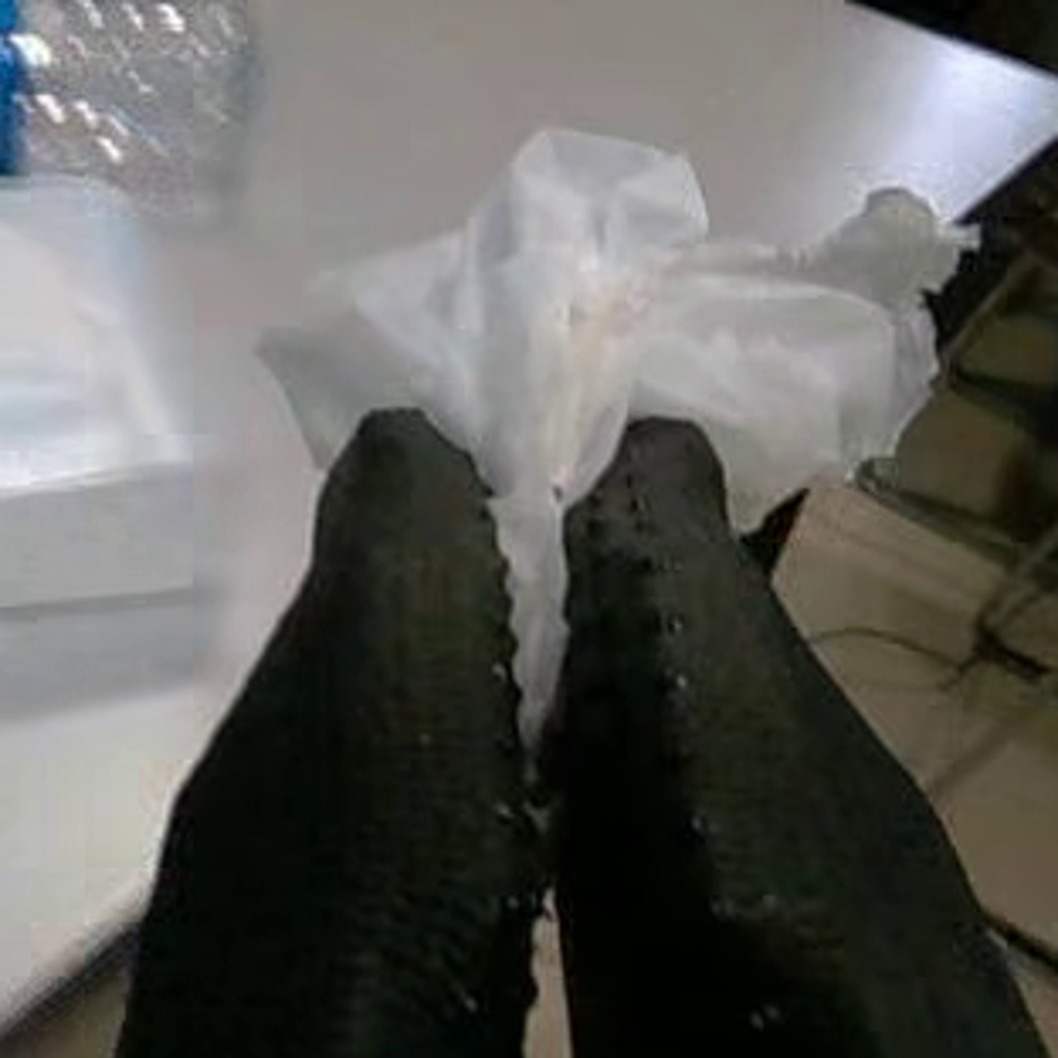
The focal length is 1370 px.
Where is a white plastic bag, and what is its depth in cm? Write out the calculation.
Location: (588, 310)
Endpoints: (504, 180), (769, 511)
Apparent size = sqrt((769 - 504)**2 + (511 - 180)**2) = 424 px
Real size ~ 3.2 cm
Distance = focal length * real size / apparent size = 1370 * 3.2 / 424 = 10.3 cm
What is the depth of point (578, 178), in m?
0.102
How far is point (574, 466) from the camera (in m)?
0.087
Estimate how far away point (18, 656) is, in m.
0.229
